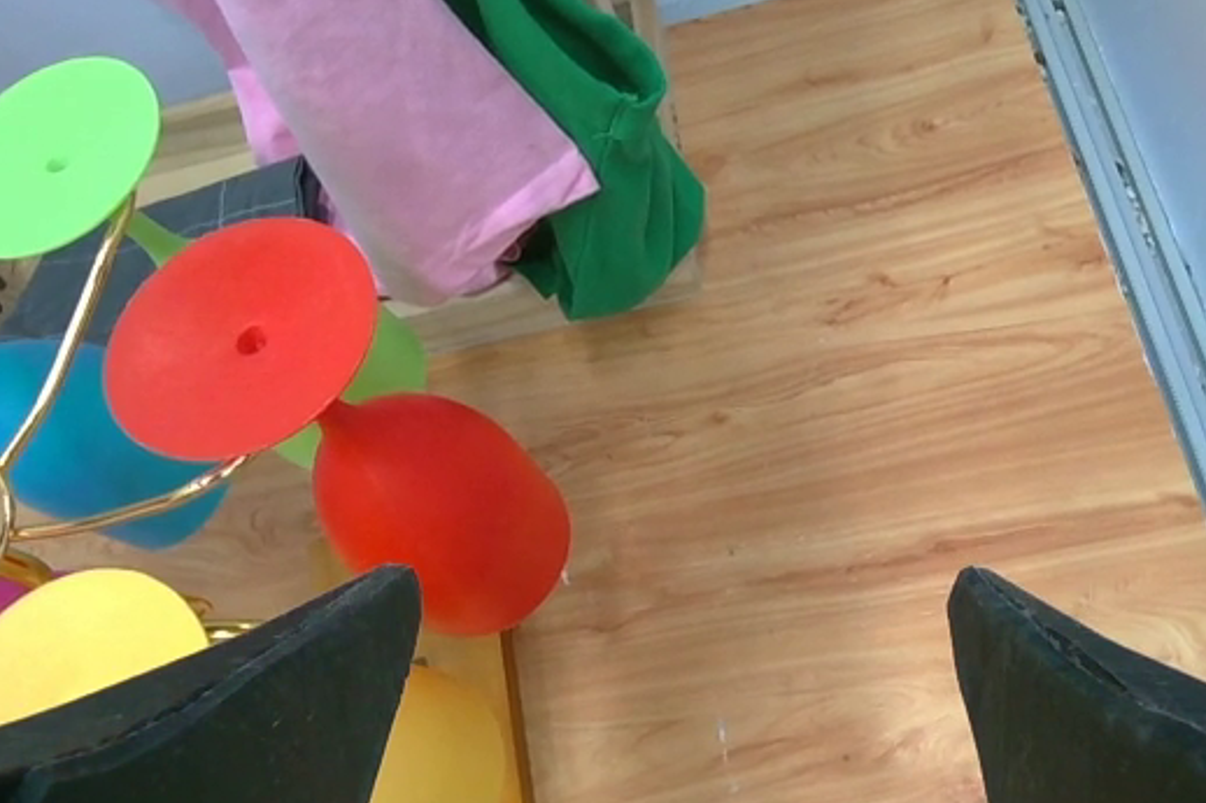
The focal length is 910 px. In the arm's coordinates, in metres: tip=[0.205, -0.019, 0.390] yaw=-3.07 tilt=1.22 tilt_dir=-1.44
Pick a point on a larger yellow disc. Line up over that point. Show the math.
Larger yellow disc: pixel (91, 629)
Going straight down, the gripper lands at: (829, 742)
Offset right in the picture ≈ -0.152 m
Offset up in the picture ≈ 0.006 m
Picture right, in the arm's axes = (cos(yaw), sin(yaw)) = (cos(-3.07), sin(-3.07)) = (-0.997, -0.072)
Picture up, in the arm's axes = (-sin(yaw), cos(yaw)) = (0.072, -0.997)
Move = offset right × picture right + offset up × picture up = -0.152 × (-0.997, -0.072) + 0.006 × (0.072, -0.997) = (0.152, 0.005) m
Goal = tip + move = (0.205, -0.019) + (0.152, 0.005) = (0.357, -0.014) m
Length of the move = √(0.152² + 0.005²) = 0.152 m
Lined up to begin with (within 0.02 m)? 0.152 ≥ 0.02, so no
